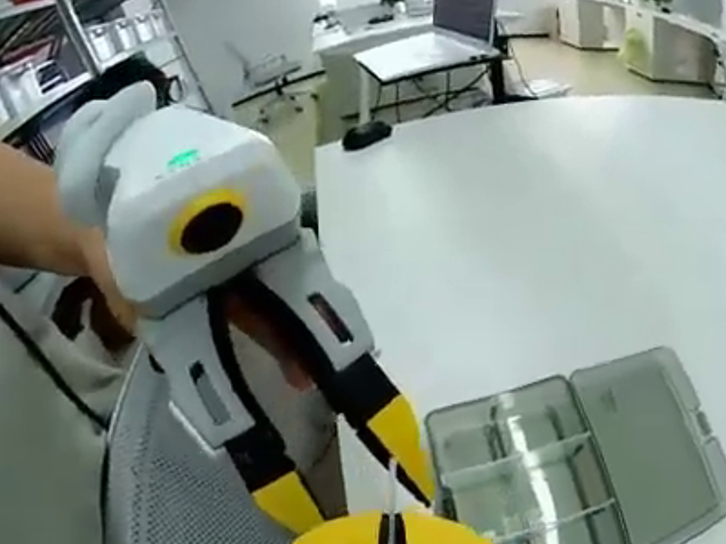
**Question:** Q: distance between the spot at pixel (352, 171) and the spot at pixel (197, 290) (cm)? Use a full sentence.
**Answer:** Between the spot at pixel (352, 171) and the spot at pixel (197, 290), the distance is 54.5 cm.

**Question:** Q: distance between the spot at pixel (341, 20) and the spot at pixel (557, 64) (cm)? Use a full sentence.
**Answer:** Between the spot at pixel (341, 20) and the spot at pixel (557, 64), the distance is 221.3 cm.

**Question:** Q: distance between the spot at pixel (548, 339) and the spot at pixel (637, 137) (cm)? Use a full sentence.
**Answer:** Between the spot at pixel (548, 339) and the spot at pixel (637, 137), the distance is 53.1 cm.

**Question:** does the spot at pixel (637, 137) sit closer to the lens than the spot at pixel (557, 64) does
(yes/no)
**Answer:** Yes

